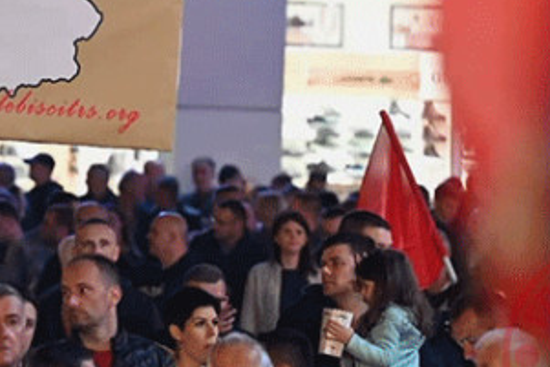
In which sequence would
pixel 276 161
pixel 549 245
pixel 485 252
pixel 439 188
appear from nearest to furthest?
pixel 549 245 < pixel 485 252 < pixel 439 188 < pixel 276 161

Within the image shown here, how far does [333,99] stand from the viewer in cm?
4506

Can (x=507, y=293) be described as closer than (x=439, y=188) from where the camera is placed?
Yes

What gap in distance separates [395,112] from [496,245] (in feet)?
121

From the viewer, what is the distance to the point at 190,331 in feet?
52.2

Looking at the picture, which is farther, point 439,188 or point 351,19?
point 351,19

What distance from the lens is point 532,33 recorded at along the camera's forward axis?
7.02m

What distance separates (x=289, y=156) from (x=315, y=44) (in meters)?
1.35

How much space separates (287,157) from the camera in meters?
45.1

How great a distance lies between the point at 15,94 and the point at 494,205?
20.3 ft

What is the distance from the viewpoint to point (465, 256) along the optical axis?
24528 mm

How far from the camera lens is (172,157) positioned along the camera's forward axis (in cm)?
4527

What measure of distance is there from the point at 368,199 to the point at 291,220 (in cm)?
48

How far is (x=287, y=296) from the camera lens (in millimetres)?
21861

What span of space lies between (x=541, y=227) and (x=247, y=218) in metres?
18.9

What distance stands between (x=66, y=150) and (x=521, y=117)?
39162 millimetres

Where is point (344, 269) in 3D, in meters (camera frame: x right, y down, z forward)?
(0.32, 0.39, 18.21)

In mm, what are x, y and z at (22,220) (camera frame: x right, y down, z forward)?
(-1909, 277, 30133)

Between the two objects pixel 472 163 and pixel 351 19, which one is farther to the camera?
pixel 351 19

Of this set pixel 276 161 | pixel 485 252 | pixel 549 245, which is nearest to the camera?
pixel 549 245

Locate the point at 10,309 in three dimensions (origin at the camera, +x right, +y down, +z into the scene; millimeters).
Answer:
(-901, 429, 13549)

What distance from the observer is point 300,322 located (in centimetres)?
1904

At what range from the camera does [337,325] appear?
17.4 metres
